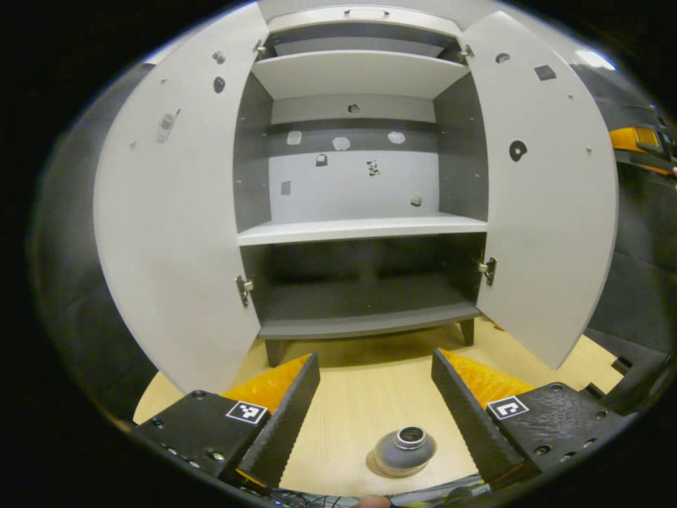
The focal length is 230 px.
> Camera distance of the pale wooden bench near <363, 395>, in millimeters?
Close to 330 mm.
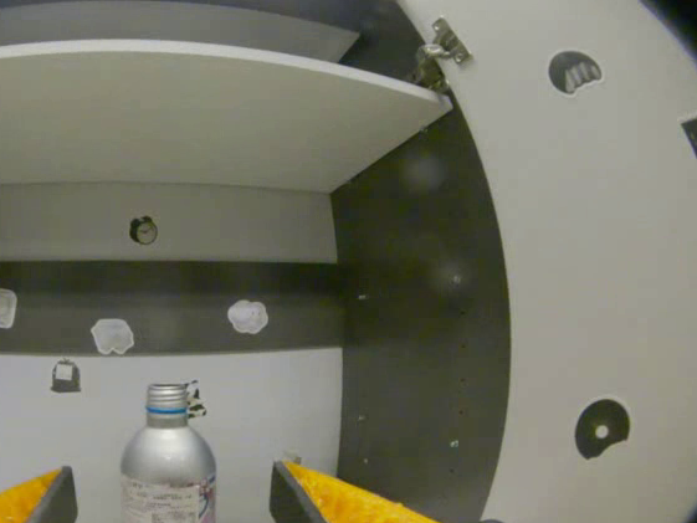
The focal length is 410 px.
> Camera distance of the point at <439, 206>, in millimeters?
Close to 358 mm.
